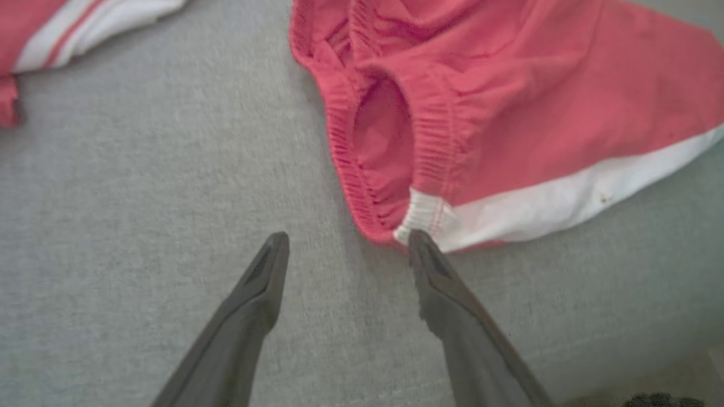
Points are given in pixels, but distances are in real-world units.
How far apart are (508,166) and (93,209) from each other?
0.651ft

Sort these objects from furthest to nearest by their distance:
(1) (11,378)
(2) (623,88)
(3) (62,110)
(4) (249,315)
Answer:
(2) (623,88)
(3) (62,110)
(1) (11,378)
(4) (249,315)

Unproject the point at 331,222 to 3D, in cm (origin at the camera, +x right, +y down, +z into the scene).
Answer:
(-1.4, 0.9, 14.7)

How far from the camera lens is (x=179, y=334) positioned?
0.396 ft

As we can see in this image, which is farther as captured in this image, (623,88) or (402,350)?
(623,88)

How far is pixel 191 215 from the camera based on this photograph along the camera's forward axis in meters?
0.14

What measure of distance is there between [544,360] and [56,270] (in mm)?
226

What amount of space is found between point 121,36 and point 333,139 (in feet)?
0.48

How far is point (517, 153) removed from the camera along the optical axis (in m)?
0.16

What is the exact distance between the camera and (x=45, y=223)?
0.409 feet

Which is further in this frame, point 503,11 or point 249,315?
point 503,11

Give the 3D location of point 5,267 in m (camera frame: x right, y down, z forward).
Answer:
(-0.152, 0.027, 0.116)

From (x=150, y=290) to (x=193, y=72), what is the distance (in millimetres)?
118

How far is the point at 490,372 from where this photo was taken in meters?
0.06

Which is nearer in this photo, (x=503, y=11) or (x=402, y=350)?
(x=402, y=350)

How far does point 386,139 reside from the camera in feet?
0.52

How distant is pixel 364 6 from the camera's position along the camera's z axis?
158mm

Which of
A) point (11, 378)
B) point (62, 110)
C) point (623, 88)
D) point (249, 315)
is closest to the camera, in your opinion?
point (249, 315)

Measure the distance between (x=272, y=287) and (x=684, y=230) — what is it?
245 millimetres

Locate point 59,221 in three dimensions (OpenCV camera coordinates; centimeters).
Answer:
(-13.5, 0.8, 12.6)

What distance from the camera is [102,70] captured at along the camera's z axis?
0.521ft

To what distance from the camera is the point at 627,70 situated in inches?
7.40

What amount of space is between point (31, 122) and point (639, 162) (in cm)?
32.9
